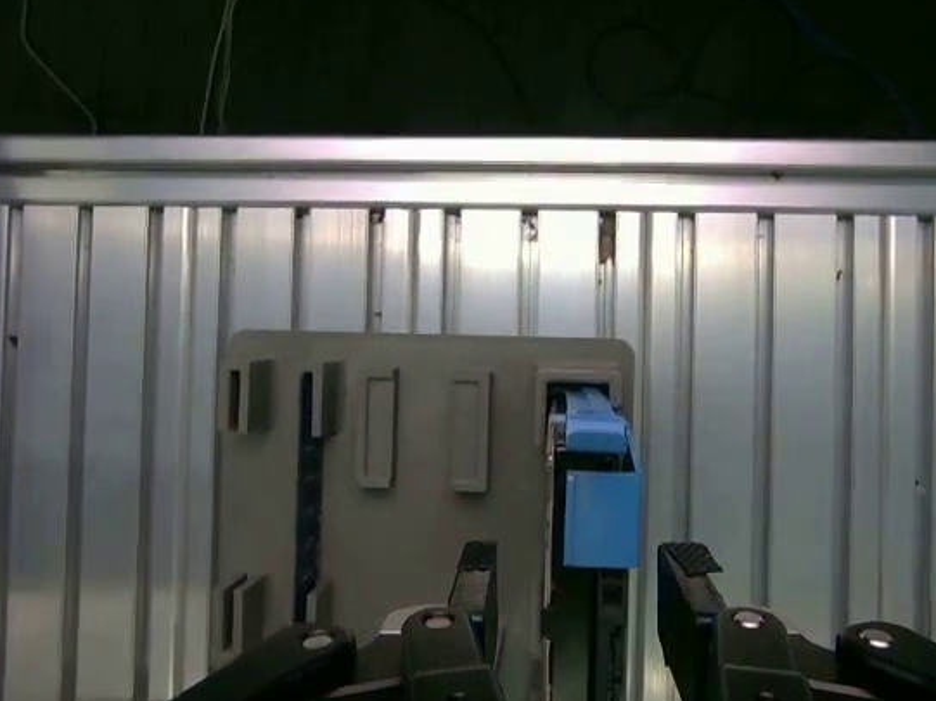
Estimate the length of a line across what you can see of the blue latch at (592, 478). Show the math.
Physical size ≈ 2.1 cm
Opposite edges: (565, 480), (640, 477)
Apparent size = √((640 − 565)² + (480 − 477)²) = 75 px
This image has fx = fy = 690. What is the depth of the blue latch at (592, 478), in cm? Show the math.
Depth = focal length × physical size / apparent size = 690 × 2.1 / 75 = 19.3 cm
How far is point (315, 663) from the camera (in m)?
0.104
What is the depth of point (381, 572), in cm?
34.5
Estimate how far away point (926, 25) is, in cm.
117.2
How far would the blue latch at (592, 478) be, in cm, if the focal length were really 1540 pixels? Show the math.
Depth = focal length × physical size / apparent size = 1540 × 2.1 / 75 = 43.1 cm
